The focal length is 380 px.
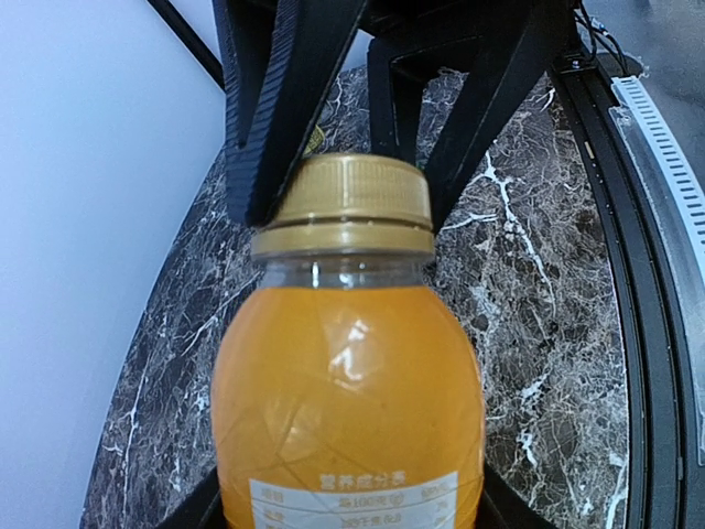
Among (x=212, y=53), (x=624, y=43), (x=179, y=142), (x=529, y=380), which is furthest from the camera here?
(x=212, y=53)

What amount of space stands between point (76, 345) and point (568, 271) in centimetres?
70.4

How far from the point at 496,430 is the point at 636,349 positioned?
134 millimetres

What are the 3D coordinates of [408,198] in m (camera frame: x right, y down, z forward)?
(0.012, -0.012, 0.069)

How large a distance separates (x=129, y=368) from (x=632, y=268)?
2.310 feet

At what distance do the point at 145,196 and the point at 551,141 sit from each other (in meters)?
0.71

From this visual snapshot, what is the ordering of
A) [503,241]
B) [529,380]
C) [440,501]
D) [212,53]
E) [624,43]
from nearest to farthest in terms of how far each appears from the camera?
[440,501] → [529,380] → [503,241] → [624,43] → [212,53]

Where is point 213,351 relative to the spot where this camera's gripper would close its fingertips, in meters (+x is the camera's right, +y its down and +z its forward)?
(-0.175, 0.059, 0.381)

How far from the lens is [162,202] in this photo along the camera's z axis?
2.346 ft

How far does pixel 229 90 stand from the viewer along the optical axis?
76mm

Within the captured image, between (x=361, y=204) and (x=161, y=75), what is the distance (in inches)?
34.99

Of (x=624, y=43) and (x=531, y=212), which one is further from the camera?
(x=624, y=43)

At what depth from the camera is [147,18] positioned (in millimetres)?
676

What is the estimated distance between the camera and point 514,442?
0.25m

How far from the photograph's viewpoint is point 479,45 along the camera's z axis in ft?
0.28

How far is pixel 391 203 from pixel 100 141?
741mm

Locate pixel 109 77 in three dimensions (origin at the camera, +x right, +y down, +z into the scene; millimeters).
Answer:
(-478, -384, 605)

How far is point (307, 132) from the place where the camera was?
63 mm

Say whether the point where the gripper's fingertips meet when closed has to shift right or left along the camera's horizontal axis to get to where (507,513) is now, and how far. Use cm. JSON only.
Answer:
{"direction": "right", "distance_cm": 3.4}

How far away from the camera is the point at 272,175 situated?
6.4cm

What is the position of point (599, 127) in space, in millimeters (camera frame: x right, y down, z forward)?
(308, -166, 361)

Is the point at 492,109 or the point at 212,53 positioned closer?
the point at 492,109

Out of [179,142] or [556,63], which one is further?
[179,142]

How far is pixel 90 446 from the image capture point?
1.640 feet

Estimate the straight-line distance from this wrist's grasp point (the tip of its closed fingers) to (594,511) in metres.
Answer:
0.24

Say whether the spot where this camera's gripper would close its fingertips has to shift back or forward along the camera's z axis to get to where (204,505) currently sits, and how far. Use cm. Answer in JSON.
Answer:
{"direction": "back", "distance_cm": 2.2}

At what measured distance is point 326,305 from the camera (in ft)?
0.21
